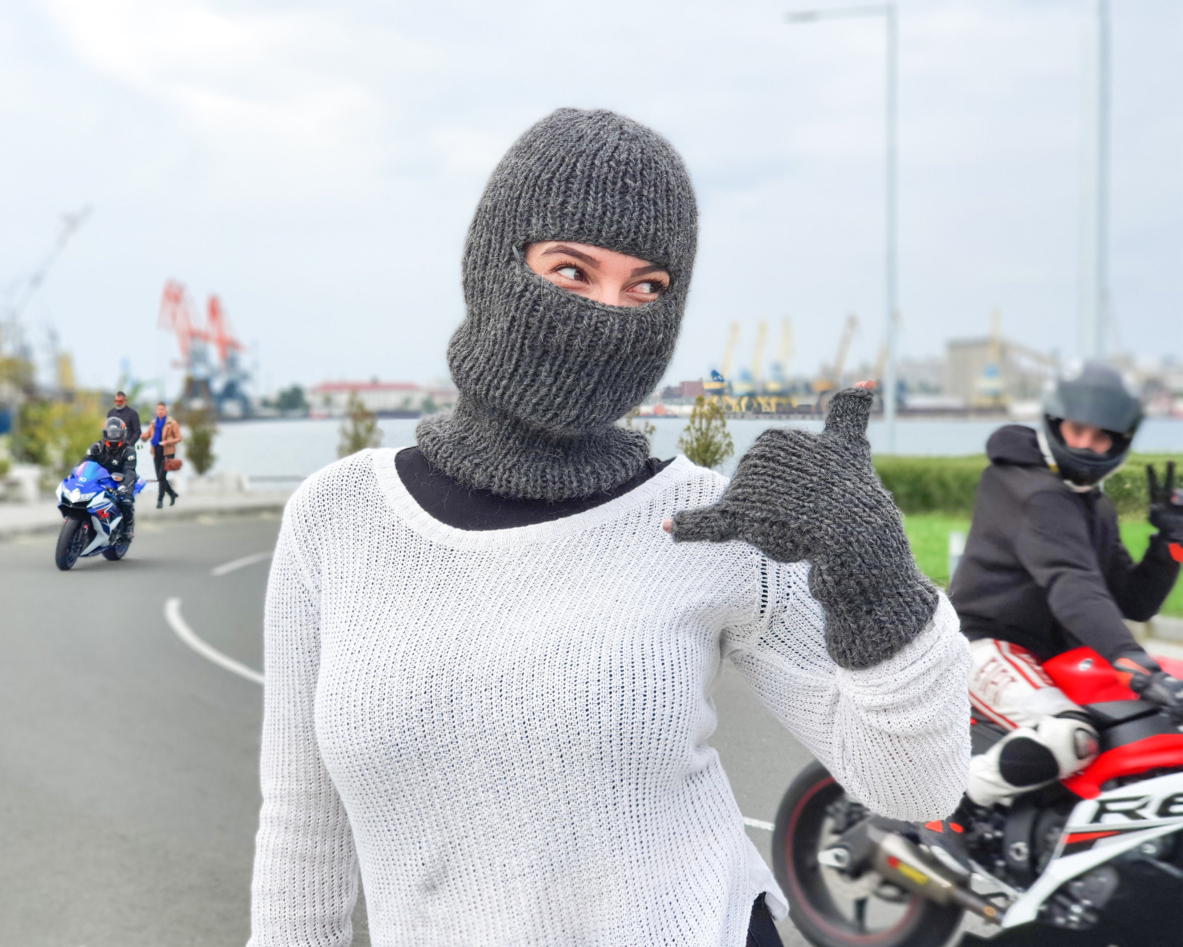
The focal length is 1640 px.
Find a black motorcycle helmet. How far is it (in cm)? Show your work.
Pixel: (1096, 411)
Edges: (1083, 485), (1098, 362)
Size in pixels = √((1098 − 1083)² + (485 − 362)²) = 124 px
Physical size ≈ 23.5 cm
Depth = focal length × physical size ÷ size in pixels = 1640 × 23.5 ÷ 124 = 310.8 cm
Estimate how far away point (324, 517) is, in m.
2.813
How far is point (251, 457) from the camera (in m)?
3.397
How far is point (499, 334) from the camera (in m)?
2.702
